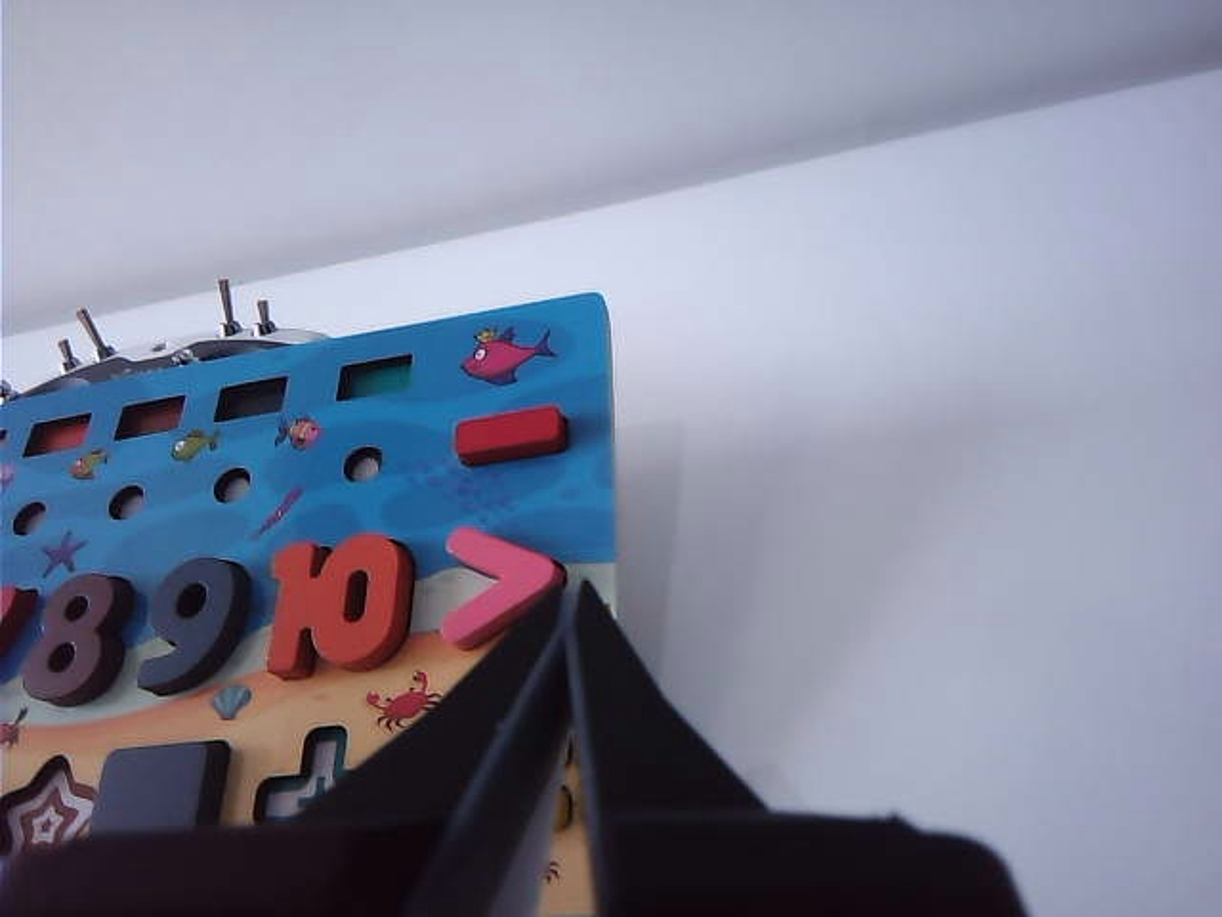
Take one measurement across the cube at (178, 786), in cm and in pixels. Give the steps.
Real span: about 3.4 cm
Edges: (99, 792), (225, 783)
Span in the image = sqrt((225 - 99)^2 + (792 - 783)^2) = 126 px
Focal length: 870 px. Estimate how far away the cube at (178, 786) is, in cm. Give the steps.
Distance = focal length * real span / span in the image = 870 * 3.4 / 126 = 23.5 cm
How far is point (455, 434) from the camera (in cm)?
25.4
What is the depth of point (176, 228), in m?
0.582
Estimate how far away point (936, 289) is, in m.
0.376
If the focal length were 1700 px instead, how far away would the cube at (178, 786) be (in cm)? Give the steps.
Distance = focal length * real span / span in the image = 1700 * 3.4 / 126 = 45.9 cm
